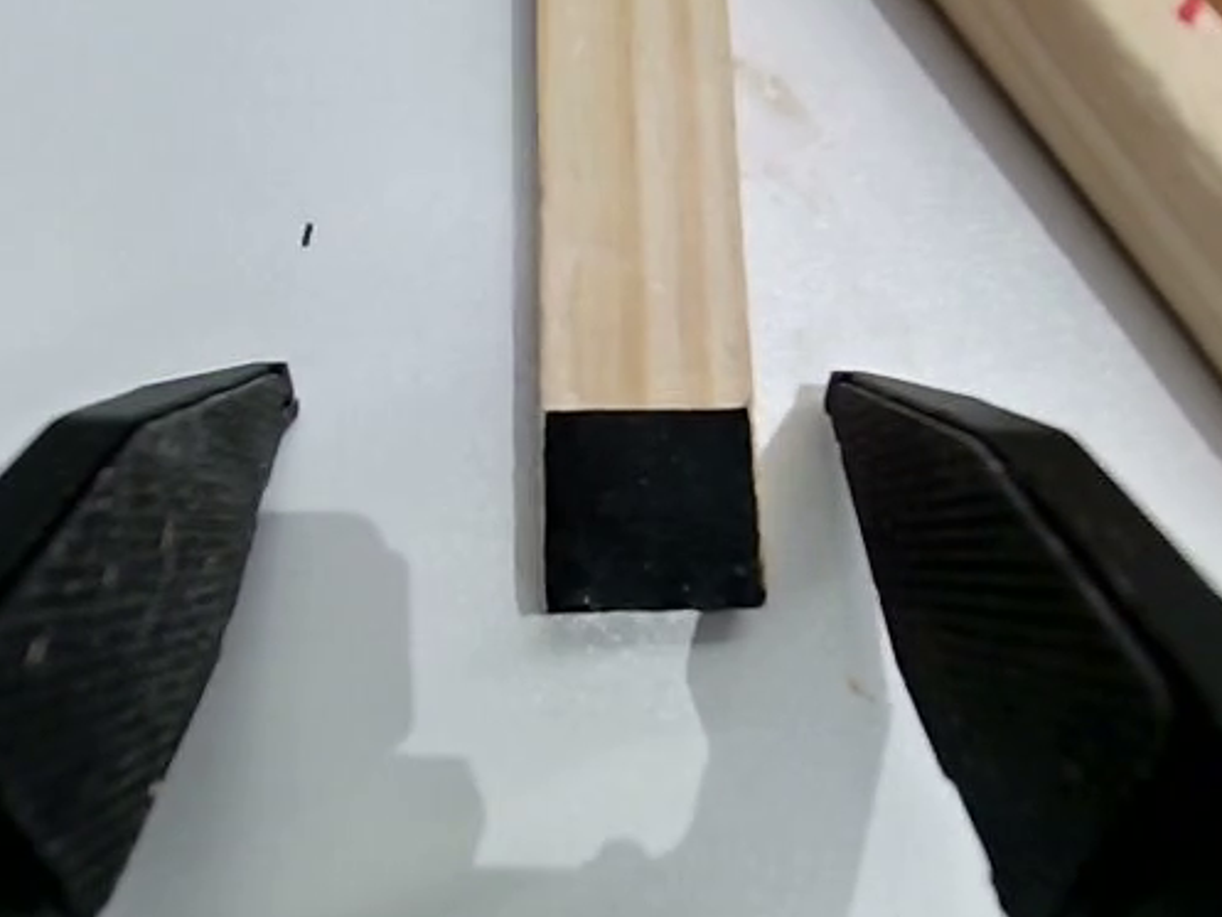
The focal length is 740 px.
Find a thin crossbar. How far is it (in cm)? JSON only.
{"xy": [638, 131], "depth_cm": 10.3}
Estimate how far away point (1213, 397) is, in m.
0.110
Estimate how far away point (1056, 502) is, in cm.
6.2
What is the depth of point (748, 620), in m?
0.095
